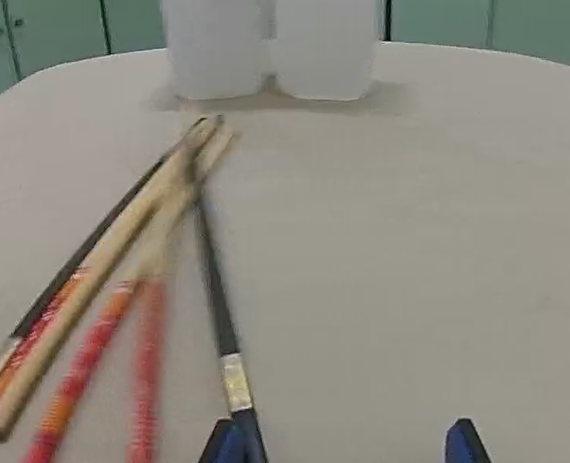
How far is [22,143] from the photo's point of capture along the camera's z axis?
33.8cm

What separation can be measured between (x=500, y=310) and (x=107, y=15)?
193.1 centimetres

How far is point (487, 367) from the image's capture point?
0.478 ft

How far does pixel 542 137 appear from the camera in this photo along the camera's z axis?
0.933 feet

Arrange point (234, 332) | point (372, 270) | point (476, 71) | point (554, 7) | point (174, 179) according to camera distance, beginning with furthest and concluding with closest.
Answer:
1. point (554, 7)
2. point (476, 71)
3. point (174, 179)
4. point (372, 270)
5. point (234, 332)

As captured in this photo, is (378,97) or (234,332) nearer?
(234,332)

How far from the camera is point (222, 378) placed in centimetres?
15.0

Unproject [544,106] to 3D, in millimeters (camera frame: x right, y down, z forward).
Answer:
(178, -93, 333)

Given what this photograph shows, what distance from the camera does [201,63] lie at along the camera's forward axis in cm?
34.6

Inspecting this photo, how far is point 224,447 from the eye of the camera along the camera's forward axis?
4.13 inches

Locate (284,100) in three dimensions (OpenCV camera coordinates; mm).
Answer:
(-2, -88, 347)

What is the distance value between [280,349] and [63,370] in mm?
72

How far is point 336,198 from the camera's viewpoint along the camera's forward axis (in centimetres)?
23.3

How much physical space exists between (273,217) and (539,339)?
0.387ft

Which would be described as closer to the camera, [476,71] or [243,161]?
[243,161]

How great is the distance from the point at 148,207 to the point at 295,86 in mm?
154

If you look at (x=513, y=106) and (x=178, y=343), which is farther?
(x=513, y=106)

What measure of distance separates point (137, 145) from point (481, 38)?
1.611m

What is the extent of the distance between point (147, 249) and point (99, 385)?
6.9 cm

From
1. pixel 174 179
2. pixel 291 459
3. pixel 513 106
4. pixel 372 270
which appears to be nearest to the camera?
pixel 291 459

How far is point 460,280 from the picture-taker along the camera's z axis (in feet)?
0.594

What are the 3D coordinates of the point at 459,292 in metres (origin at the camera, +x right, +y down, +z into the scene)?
(0.060, 0.020, 0.175)

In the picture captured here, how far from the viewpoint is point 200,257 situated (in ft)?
0.666
